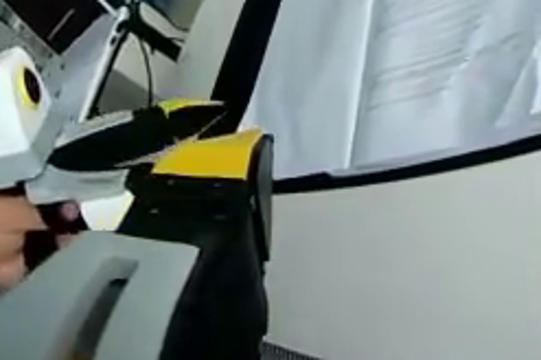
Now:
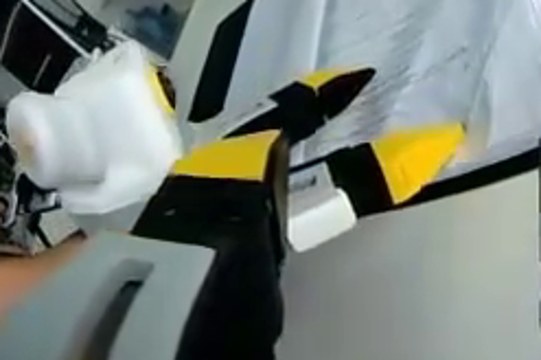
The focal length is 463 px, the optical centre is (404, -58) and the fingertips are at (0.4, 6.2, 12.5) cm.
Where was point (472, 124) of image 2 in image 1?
[516, 96]
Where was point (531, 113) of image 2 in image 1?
out of view
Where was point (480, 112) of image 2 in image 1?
[525, 87]
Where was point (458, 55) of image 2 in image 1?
[511, 39]
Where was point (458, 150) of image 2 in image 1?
[503, 119]
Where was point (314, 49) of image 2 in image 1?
[366, 23]
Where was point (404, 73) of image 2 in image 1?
[460, 51]
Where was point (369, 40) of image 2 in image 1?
[423, 18]
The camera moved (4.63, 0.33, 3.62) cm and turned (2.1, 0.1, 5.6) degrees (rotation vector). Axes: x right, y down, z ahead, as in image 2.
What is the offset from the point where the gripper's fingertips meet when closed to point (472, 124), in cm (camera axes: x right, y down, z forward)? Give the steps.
In image 1: (516, 96)
Lens distortion: too large to triangulate
Depth by eye ≈ 21.0 cm
Right of the camera ≈ 3.3 cm
Down from the camera ≈ 8.8 cm
Offset = (right, down, depth) − fingertips = (3.3, 8.8, 21.0) − (0.4, 6.2, 12.5) = (2.9, 2.6, 8.5) cm
Between the fingers? no
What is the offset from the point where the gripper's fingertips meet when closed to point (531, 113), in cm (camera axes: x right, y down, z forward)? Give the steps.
In image 1: out of view, so can't triangulate
Depth by eye ≈ 19.2 cm
Right of the camera ≈ 5.7 cm
Down from the camera ≈ 7.7 cm
Offset = (right, down, depth) − fingertips = (5.7, 7.7, 19.2) − (0.4, 6.2, 12.5) = (5.3, 1.5, 6.7) cm
Between the fingers? no
